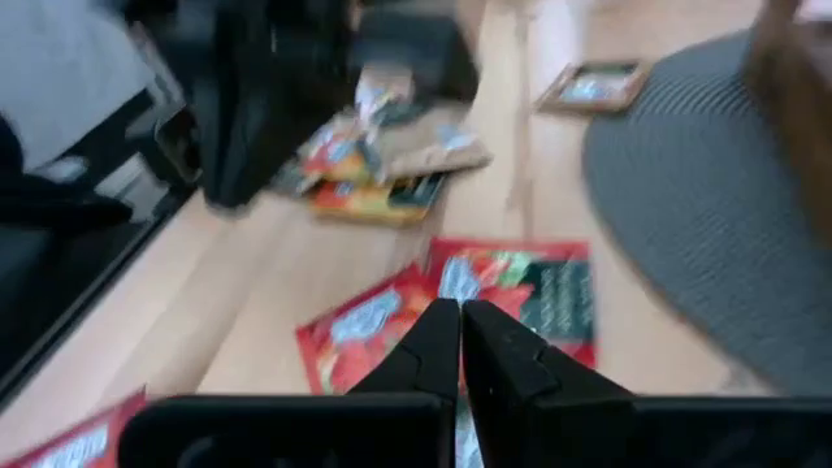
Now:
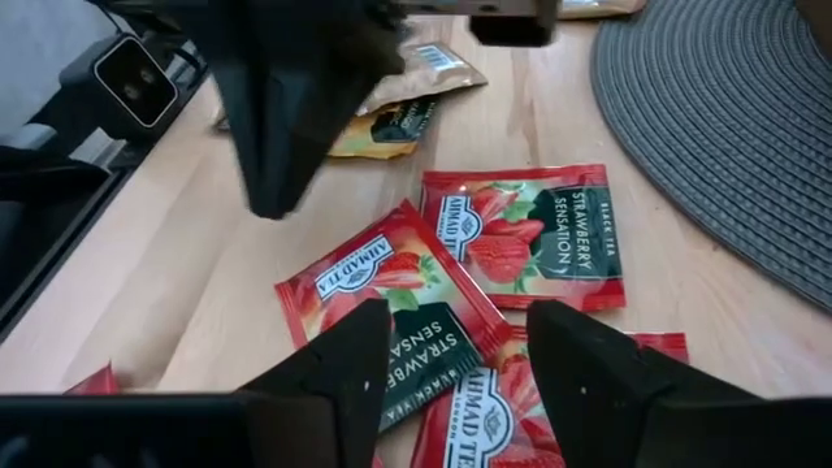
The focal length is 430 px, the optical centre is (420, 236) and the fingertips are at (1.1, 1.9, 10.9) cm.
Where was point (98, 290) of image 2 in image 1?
[135, 321]
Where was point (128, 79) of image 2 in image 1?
[179, 137]
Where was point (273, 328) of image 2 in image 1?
[290, 366]
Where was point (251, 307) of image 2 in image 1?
[270, 346]
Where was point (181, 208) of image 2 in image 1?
[215, 253]
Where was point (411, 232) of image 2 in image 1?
[417, 289]
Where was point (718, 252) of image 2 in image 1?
[680, 326]
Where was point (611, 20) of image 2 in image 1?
[603, 113]
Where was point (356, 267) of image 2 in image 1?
[368, 316]
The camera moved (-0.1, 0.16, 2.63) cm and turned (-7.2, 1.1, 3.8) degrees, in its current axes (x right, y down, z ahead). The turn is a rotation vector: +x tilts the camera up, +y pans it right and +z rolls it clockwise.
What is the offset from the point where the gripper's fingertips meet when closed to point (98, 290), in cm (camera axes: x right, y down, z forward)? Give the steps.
Match in image 1: (135, 321)
Lens distortion: small
Corrected for the turn = (135, 321) rotated by (7.2, -1.1, -3.8) degrees = (133, 285)
Parallax in x = 133 - 98 = 35 px
Pixels from centre = 133 - 420 = -287 px
Depth = (focal length × move right - pixels from centre × move ahead) / parallax = (430 × (-0.1) - (-287) × 2.63) / 35 = (-43 - (-754.81)) / 35 = 711.81 / 35 = 20.3 cm
Right of the camera ≈ -15.5 cm
Down from the camera ≈ 2.6 cm
From the fingertips = (right, down, depth) - fingertips = (-15.5, 2.6, 20.3) - (1.1, 1.9, 10.9) = (-16.6, 0.7, 9.4) cm
Between the fingers? no
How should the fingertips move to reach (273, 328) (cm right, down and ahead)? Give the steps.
Match in image 1: (290, 366)
Lens distortion: small
Corrected for the turn = (290, 366) rotated by (7.2, -1.1, -3.8) degrees = (292, 318)
Parallax in x = 292 - 273 = 19 px
Pixels from centre = 292 - 420 = -128 px
Depth = (focal length × move right - pixels from centre × move ahead) / parallax = (430 × (-0.1) - (-128) × 2.63) / 19 = (-43 - (-336.64)) / 19 = 293.64 / 19 = 15.5 cm
Right of the camera = (x - centre x) × depth / focal length = (273 - 420) × 15.5 / 430 = -5.3 cm
Down from the camera = (y - centre y) × depth / focal length = (328 - 236) × 15.5 / 430 = 3.3 cm
From the fingertips = (right, down, depth) - fingertips = (-5.3, 3.3, 15.5) - (1.1, 1.9, 10.9) = (-6.4, 1.4, 4.6) cm
Between the fingers? no
